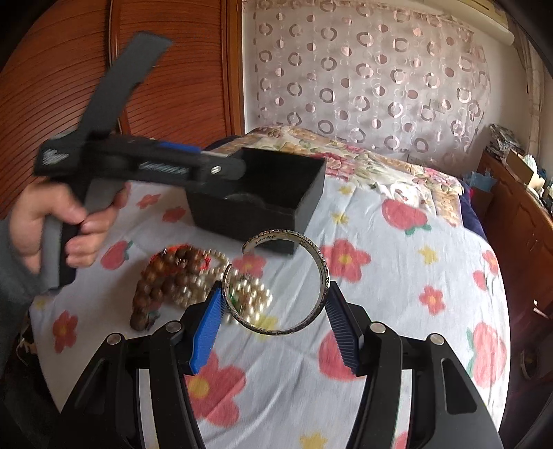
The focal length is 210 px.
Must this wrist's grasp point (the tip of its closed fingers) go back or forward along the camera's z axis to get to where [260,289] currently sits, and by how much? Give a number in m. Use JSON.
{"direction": "forward", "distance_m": 0.051}

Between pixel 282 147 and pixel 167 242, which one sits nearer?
pixel 167 242

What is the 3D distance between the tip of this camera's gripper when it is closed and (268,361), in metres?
0.062

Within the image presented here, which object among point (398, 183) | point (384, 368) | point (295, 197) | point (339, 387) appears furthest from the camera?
point (398, 183)

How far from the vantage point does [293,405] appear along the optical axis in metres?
0.113

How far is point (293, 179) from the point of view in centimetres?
28.5

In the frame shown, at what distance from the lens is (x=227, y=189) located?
287 millimetres

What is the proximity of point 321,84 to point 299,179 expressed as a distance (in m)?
1.870

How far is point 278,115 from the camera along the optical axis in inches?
77.33

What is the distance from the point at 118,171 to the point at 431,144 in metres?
2.140

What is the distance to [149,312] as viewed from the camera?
0.536 feet

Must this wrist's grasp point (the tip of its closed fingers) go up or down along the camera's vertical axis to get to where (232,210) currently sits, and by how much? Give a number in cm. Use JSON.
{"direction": "up", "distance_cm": 5.8}

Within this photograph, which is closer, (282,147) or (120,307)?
(120,307)

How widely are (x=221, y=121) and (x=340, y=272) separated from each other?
1276 millimetres

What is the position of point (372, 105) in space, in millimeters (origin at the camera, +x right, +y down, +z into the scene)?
(860, -1130, 1499)

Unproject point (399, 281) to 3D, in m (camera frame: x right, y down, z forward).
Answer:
(0.128, 0.050, 0.188)

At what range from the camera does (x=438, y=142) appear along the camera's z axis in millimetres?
1362

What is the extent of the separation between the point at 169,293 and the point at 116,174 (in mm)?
104

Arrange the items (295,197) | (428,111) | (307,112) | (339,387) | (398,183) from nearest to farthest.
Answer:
(339,387)
(295,197)
(398,183)
(428,111)
(307,112)

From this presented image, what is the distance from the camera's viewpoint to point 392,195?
0.809m

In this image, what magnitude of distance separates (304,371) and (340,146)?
131.7cm

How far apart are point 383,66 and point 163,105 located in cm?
171.1

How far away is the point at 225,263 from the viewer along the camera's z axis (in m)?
0.208

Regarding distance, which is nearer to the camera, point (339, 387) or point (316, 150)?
point (339, 387)

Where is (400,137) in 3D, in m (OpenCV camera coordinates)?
(1.141, -0.864, 1.555)

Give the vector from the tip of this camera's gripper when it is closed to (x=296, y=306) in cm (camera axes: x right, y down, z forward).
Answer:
(1.7, 2.7, 4.6)

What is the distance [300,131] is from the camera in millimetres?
1299
